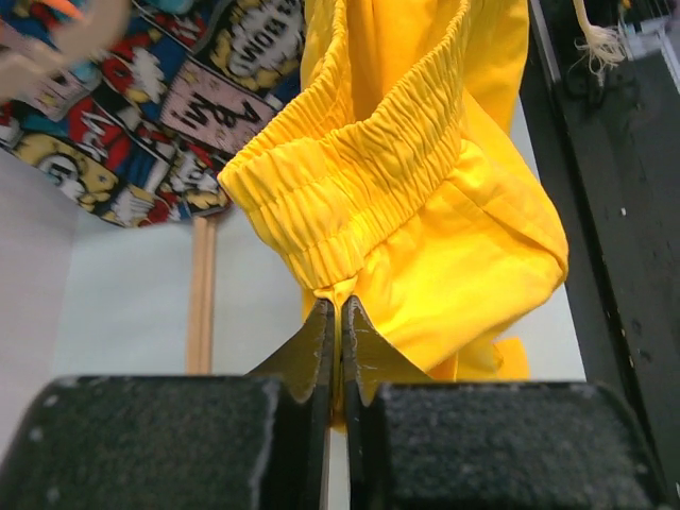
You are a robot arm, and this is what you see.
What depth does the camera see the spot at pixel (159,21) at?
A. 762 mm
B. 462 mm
B.
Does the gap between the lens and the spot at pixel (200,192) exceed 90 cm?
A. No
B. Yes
A.
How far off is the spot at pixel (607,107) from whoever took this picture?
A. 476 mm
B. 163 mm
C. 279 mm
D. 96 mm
A.
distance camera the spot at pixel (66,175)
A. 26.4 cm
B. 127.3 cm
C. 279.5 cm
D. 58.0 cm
D.
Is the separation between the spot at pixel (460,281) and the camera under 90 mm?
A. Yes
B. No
B.
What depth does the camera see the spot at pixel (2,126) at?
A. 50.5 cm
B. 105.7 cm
A.
